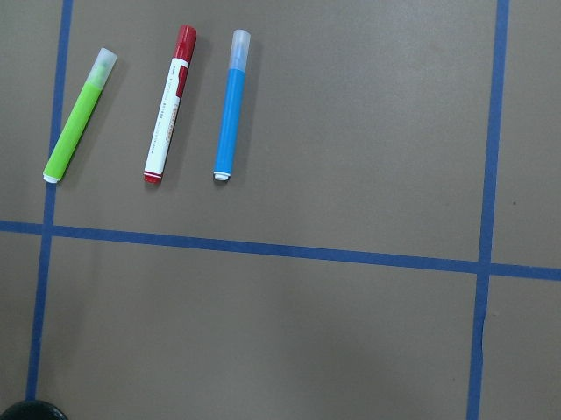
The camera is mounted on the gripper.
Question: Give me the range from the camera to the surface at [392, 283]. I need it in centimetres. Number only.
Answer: 34.7

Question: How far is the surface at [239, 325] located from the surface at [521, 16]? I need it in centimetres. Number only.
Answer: 36.4

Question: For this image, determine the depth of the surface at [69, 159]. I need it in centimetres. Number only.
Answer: 37.9

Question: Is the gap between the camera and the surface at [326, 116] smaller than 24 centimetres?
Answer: No

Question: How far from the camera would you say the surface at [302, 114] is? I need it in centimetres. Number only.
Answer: 36.1

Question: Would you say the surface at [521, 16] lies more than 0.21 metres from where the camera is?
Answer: Yes

